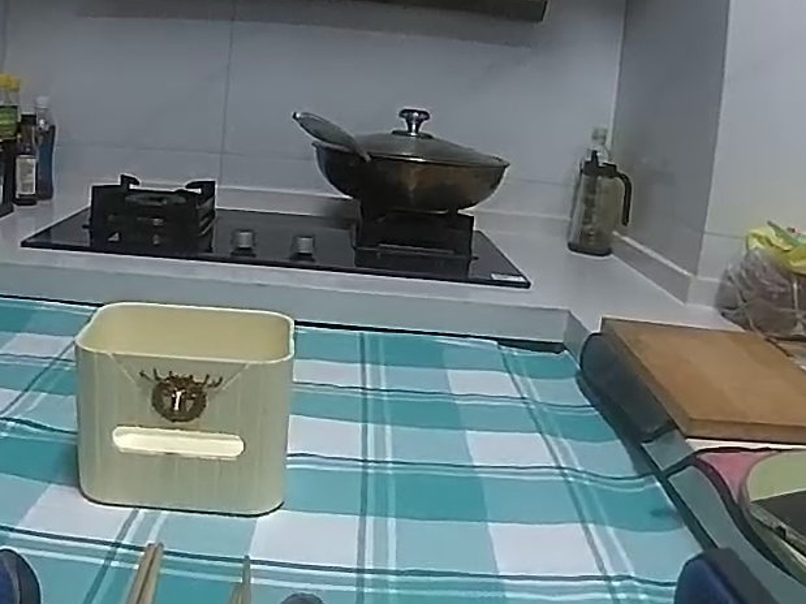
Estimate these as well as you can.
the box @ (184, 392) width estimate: 15.7cm
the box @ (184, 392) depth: 56.1cm
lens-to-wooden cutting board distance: 71.6cm
